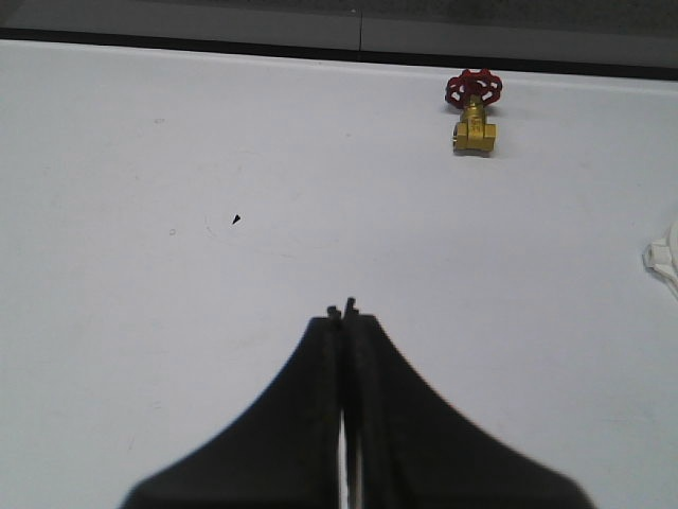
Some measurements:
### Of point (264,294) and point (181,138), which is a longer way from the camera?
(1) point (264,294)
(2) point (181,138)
(2)

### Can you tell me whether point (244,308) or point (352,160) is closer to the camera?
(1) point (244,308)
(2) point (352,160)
(1)

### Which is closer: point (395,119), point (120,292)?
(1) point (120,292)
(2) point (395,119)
(1)

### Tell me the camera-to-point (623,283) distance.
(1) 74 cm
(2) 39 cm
(2)

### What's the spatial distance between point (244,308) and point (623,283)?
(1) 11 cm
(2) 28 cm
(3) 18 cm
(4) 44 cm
(2)

